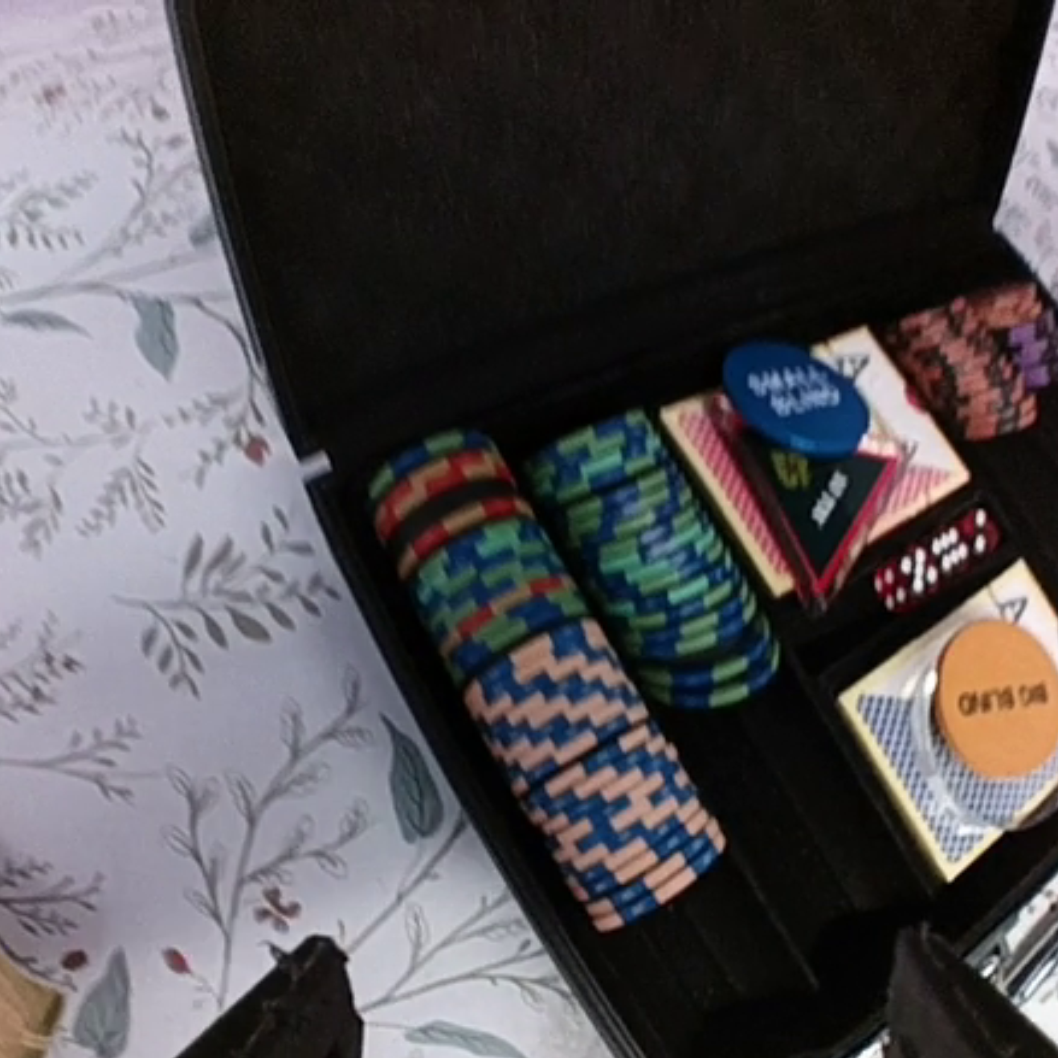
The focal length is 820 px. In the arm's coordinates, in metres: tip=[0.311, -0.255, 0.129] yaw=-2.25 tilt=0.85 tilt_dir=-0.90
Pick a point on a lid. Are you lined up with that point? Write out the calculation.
Lid: pixel (442, 179)
Spot straight below the gripper: (527, 933)
Gap right in the picture: about -0.035 m
Gap up in the picture: about 0.167 m
Picture right, in the arm's axes = (cos(yaw), sin(yaw)) = (cos(-2.25), sin(-2.25)) = (-0.628, -0.778)
Picture up, in the arm's axes = (-sin(yaw), cos(yaw)) = (0.778, -0.628)
Move = gap right * picture right + gap up * picture up = -0.035 * (-0.628, -0.778) + 0.167 * (0.778, -0.628) = (0.152, -0.078) m
Goal = tip + move = (0.311, -0.255) + (0.152, -0.078) = (0.463, -0.333) m
Length of the move = sqrt(0.152^2 + (-0.078)^2) = 0.171 m
Lined up (within 0.02 m)? 0.171 >= 0.02, so no
